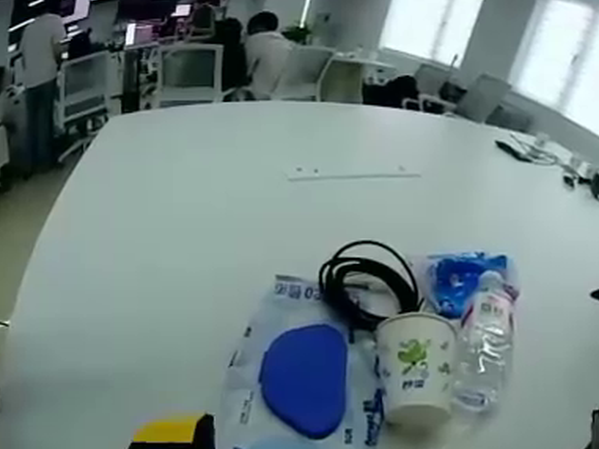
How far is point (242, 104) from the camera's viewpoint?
1024mm

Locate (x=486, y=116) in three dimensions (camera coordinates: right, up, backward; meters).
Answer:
(1.137, 0.741, -1.819)

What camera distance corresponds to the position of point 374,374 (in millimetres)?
267

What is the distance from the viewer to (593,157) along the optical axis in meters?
1.731

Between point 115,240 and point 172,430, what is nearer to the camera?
point 172,430

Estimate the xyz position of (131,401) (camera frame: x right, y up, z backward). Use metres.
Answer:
(-0.159, -0.140, -0.236)

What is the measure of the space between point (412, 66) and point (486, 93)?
199.5 cm

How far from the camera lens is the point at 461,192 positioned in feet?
2.085

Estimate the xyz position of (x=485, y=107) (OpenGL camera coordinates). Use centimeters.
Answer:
(115.5, 82.8, -186.5)

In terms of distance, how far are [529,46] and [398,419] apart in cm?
316.1

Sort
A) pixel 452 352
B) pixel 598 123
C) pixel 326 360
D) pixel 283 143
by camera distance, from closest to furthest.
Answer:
pixel 452 352 < pixel 326 360 < pixel 283 143 < pixel 598 123

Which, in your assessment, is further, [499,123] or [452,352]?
[499,123]

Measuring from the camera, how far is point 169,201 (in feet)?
1.643

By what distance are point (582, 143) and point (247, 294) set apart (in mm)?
2688

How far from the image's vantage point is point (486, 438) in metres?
0.211

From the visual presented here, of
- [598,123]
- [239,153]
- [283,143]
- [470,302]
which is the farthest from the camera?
[598,123]

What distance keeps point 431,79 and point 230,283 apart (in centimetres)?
303.4

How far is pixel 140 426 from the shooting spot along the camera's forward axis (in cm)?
21.7

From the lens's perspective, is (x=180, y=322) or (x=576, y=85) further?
(x=576, y=85)

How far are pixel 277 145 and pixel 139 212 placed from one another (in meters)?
0.353

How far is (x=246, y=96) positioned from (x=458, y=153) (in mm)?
1748

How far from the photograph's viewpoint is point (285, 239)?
440mm

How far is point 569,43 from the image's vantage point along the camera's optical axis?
1.739 metres
